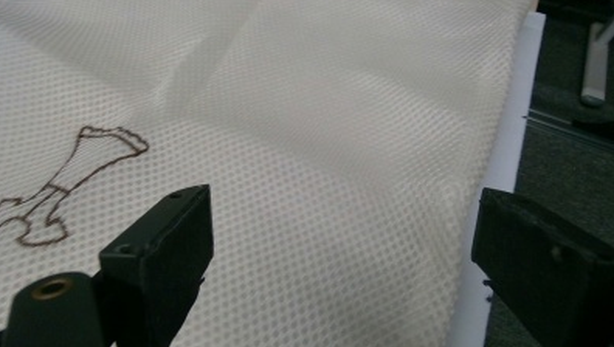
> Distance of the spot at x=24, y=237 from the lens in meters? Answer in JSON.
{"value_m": 0.158}
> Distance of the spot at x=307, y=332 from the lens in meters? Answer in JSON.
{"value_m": 0.143}
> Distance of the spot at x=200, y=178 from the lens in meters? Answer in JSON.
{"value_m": 0.179}
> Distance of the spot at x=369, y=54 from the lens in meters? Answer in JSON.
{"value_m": 0.241}
